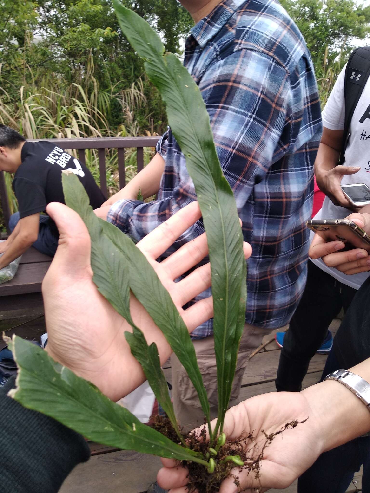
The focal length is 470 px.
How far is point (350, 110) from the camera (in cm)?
118.6
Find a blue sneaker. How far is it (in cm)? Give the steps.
Location: (320, 350)
Opposite edges: (274, 338), (332, 345)
Span in pixels = √((332 - 274)² + (345 - 338)²) = 58 px
Real span ≈ 23.0 cm
Distance from the camera = focal length · real span / span in pixels = 470 · 23.0 / 58 = 186.4 cm
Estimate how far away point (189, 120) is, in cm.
79.0
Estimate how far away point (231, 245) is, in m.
0.796
